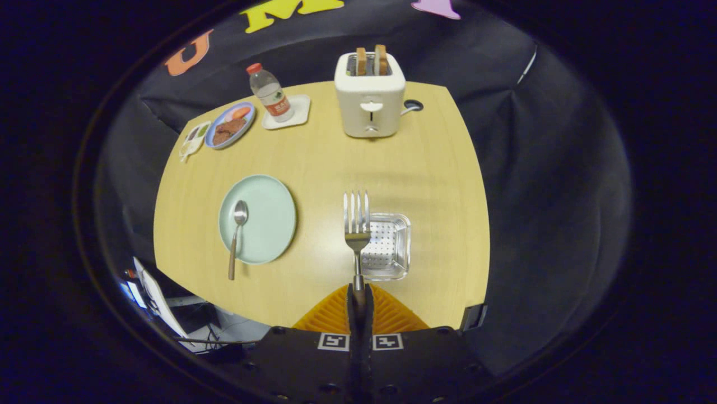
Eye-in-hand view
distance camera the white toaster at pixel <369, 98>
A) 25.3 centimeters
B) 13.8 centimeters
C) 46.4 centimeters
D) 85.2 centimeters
A)
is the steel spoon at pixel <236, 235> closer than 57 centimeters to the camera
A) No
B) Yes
B)
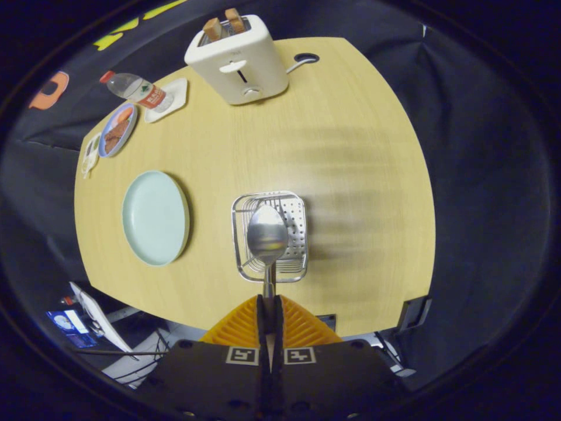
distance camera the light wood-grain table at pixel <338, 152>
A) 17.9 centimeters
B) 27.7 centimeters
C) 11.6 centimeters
B)
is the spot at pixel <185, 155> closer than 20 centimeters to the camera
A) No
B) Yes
A)
